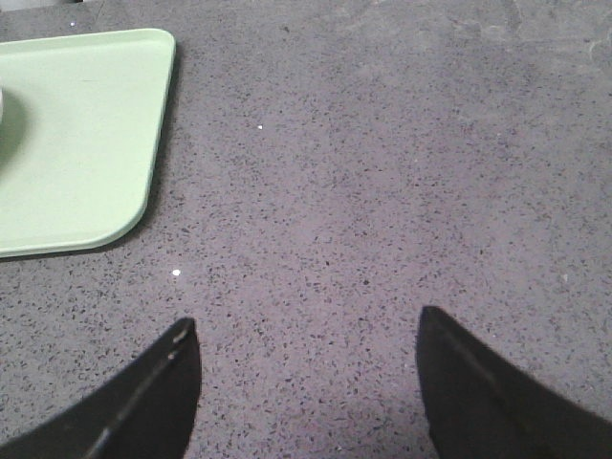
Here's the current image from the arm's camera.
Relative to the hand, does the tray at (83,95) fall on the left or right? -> The answer is left.
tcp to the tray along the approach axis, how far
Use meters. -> It's 0.332 m.
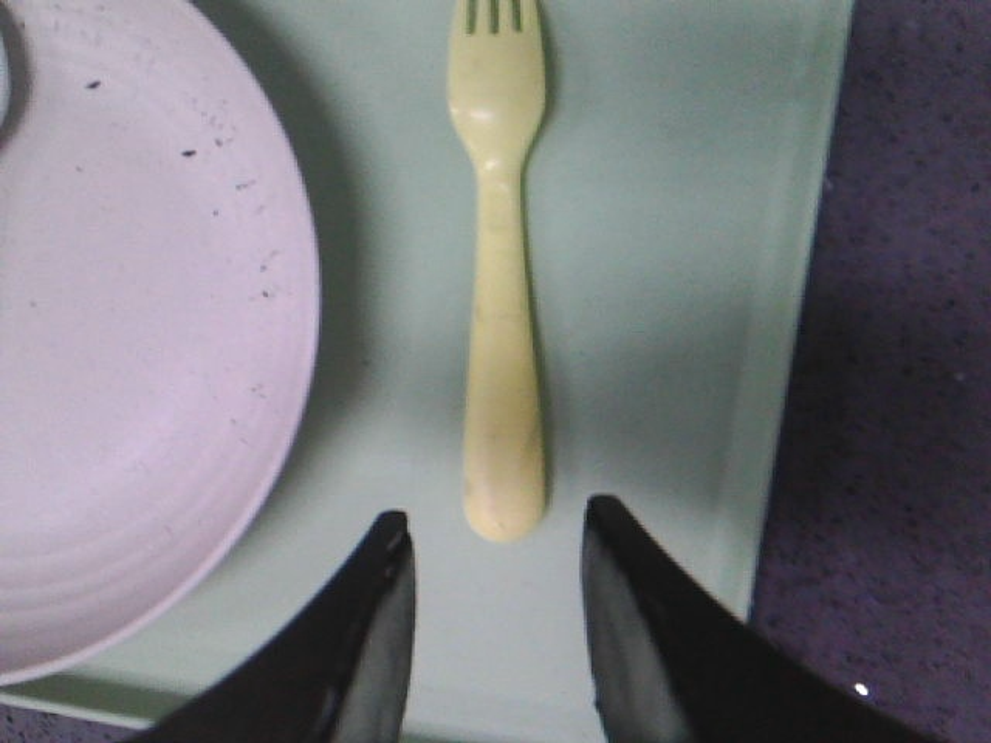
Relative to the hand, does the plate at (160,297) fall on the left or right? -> The answer is left.
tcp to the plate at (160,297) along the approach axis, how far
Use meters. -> It's 0.105 m.
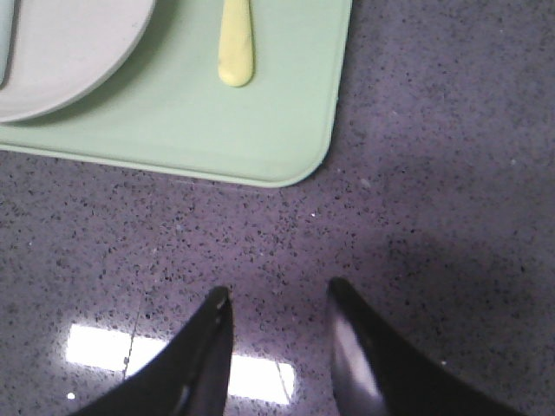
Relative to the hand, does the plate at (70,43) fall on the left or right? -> The answer is left.
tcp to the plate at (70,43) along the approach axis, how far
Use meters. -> It's 0.205 m.
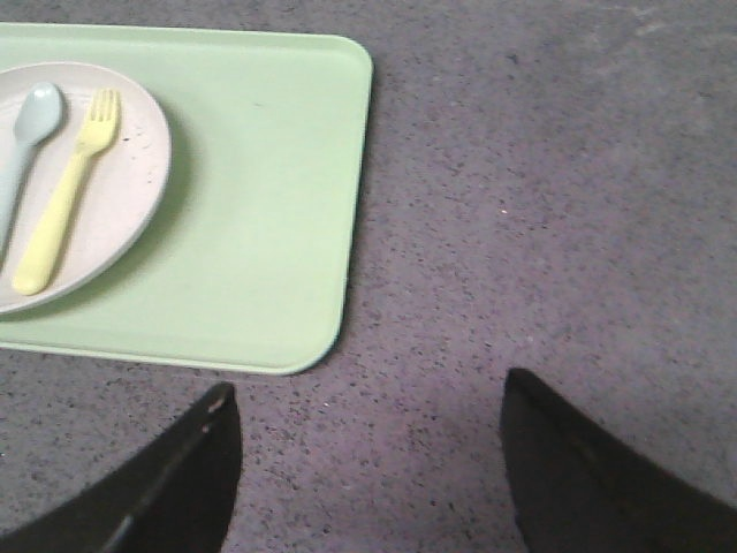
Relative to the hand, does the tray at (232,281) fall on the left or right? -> The answer is left.
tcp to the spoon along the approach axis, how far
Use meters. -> It's 0.318 m.
